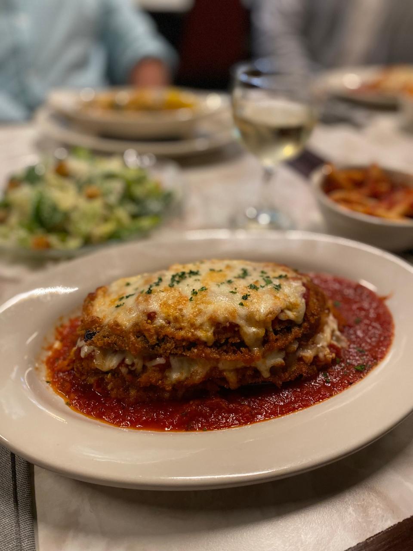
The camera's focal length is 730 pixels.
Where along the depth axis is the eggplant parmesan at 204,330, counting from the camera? 19.0 inches
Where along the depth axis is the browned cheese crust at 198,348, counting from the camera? 19.1 inches
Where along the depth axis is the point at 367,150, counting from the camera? 38.4 inches
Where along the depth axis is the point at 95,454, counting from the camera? 17.3 inches
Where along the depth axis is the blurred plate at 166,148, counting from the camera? 35.2 inches
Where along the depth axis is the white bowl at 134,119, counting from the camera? 36.0 inches
